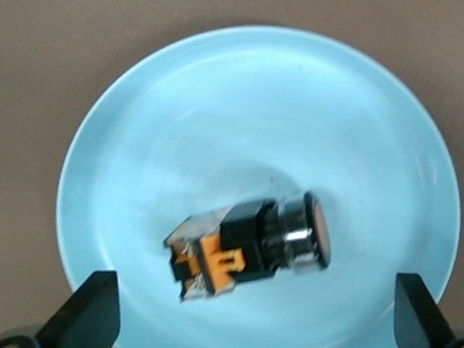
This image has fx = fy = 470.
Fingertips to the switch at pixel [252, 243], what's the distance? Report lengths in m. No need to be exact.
About 0.03 m from the switch at pixel [252, 243].
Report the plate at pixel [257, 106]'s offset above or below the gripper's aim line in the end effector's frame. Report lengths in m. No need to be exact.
Move the gripper 0.06 m up.
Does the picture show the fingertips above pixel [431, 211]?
No.
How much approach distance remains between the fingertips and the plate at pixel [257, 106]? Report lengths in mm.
Roughly 62 mm.
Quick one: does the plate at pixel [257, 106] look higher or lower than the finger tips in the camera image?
The plate at pixel [257, 106] is higher in the camera image.
